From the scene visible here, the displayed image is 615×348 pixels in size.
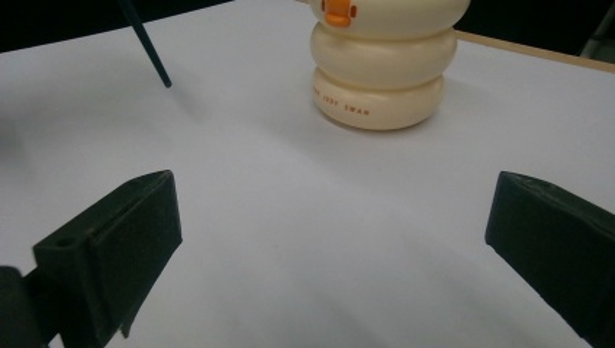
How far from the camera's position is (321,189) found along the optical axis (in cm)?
18.8

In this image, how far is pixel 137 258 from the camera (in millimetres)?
70

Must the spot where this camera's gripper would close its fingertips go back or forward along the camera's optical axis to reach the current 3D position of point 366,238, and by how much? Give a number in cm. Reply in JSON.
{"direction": "forward", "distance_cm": 4.8}

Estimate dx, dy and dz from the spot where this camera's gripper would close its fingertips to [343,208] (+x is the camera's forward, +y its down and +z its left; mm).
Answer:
(64, 10, -11)

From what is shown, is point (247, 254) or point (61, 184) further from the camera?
point (61, 184)

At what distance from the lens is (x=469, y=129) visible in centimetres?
22.8

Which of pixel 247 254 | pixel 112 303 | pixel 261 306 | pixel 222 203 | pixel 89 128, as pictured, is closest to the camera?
pixel 112 303

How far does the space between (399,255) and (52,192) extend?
0.676 feet

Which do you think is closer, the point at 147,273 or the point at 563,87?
the point at 147,273

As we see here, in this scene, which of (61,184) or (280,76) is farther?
(280,76)

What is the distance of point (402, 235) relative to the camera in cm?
16.1

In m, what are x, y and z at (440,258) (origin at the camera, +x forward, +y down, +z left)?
(0.149, 0.040, -0.064)

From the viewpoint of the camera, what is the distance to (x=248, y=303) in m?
0.136

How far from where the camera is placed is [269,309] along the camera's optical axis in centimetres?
13.4

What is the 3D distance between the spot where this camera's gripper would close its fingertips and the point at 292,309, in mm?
56

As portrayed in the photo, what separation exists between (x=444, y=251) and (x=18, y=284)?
6.06 inches

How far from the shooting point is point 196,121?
0.247 meters

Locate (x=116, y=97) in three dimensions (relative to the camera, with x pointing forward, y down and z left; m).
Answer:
(0.278, -0.069, 0.169)

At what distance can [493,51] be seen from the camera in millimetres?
337

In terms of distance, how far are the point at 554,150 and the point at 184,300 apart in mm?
240

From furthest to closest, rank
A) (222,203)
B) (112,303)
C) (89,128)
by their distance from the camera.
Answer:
(89,128) → (222,203) → (112,303)

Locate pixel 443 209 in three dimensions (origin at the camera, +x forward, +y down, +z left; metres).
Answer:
(0.172, 0.019, -0.075)

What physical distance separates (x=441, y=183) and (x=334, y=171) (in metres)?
0.064

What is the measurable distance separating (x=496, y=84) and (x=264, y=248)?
254 millimetres

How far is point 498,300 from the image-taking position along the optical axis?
0.133 meters

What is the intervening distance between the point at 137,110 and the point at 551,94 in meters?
0.347

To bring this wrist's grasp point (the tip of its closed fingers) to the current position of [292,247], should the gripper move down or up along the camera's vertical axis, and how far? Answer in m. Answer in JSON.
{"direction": "down", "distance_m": 0.028}
